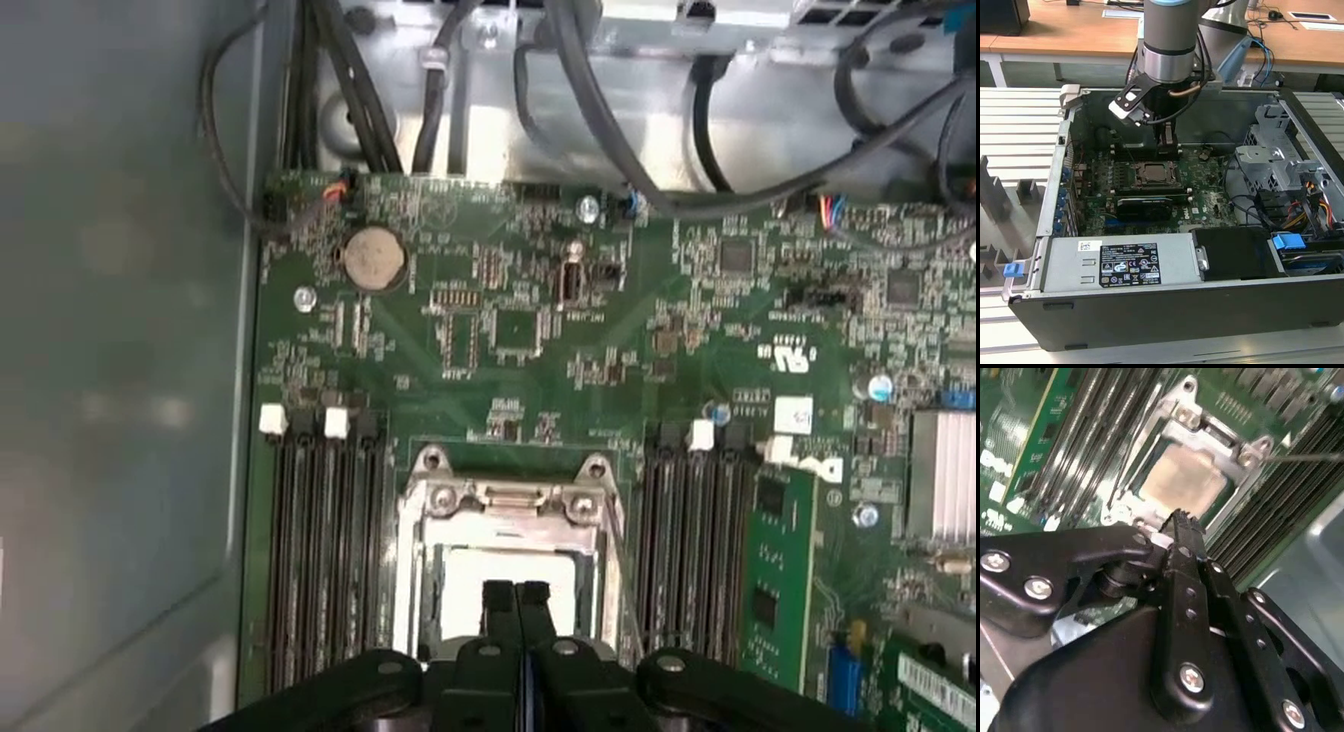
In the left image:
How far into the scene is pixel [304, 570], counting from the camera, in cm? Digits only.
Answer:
20.3
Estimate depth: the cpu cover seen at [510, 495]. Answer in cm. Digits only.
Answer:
19.9
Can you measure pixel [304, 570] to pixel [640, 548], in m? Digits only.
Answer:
0.114
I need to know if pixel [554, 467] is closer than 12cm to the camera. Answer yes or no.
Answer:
no
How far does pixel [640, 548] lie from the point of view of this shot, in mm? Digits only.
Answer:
203
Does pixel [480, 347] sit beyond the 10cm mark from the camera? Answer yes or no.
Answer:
yes
